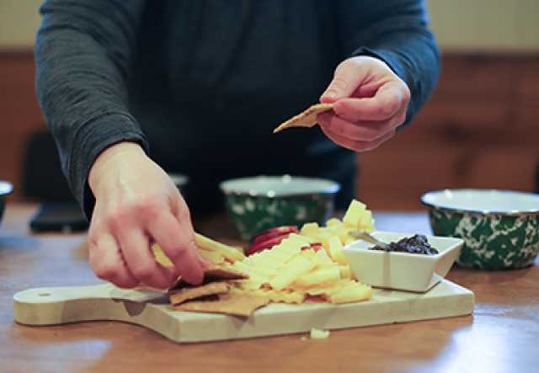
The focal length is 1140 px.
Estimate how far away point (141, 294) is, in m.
1.03
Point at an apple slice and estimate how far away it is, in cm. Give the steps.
Location: (273, 233)
Edge pixels: (251, 240), (296, 226)
Apparent size = √((296 − 251)² + (240 − 226)²) = 47 px
Physical size ≈ 4.9 cm
Depth = focal length × physical size ÷ apparent size = 1140 × 4.9 ÷ 47 = 118.9 cm
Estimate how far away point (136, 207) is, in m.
0.97
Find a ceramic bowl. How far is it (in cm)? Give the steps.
Location: (277, 202)
Edge pixels: (226, 205), (334, 196)
Apparent size = √((334 − 226)² + (205 − 196)²) = 108 px
Physical size ≈ 12.8 cm
Depth = focal length × physical size ÷ apparent size = 1140 × 12.8 ÷ 108 = 135.1 cm
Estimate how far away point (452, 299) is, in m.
1.03
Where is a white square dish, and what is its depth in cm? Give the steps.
Location: (402, 263)
Edge pixels: (349, 263), (454, 261)
Apparent size = √((454 − 349)² + (263 − 261)²) = 105 px
Physical size ≈ 9.5 cm
Depth = focal length × physical size ÷ apparent size = 1140 × 9.5 ÷ 105 = 103.1 cm
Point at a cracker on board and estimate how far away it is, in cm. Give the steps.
Location: (226, 305)
Edge pixels: (173, 307), (269, 302)
Apparent size = √((269 − 173)² + (307 − 302)²) = 96 px
Physical size ≈ 8.3 cm
Depth = focal length × physical size ÷ apparent size = 1140 × 8.3 ÷ 96 = 98.6 cm
